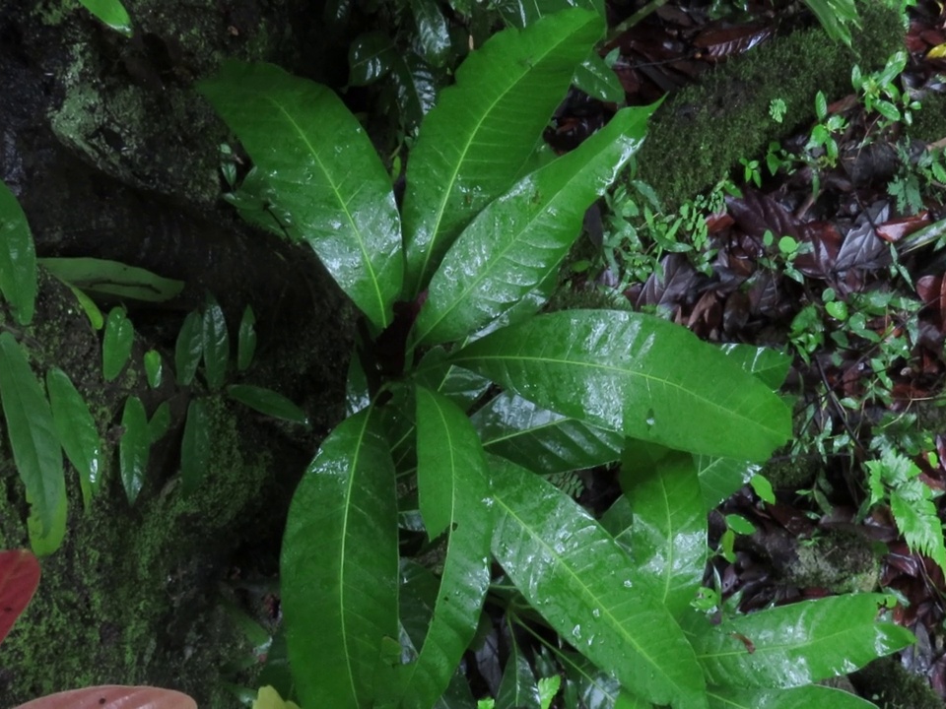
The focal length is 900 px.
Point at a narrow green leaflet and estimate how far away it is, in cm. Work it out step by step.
Location: (634, 381)
Edge pixels: (472, 344), (789, 426)
Apparent size = √((789 − 472)² + (426 − 344)²) = 327 px
Actual size ≈ 33.9 cm
Distance from the camera = focal length × actual size ÷ apparent size = 900 × 33.9 ÷ 327 = 93.3 cm
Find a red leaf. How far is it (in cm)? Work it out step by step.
Location: (113, 699)
Edge pixels: (16, 708), (192, 698)
Apparent size = √((192 − 16)² + (708 − 698)²) = 176 px
Actual size ≈ 13.2 cm
Distance from the camera = focal length × actual size ÷ apparent size = 900 × 13.2 ÷ 176 = 67.5 cm
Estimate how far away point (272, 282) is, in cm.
117.2
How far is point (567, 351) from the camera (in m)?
0.94
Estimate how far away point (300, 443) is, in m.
1.24
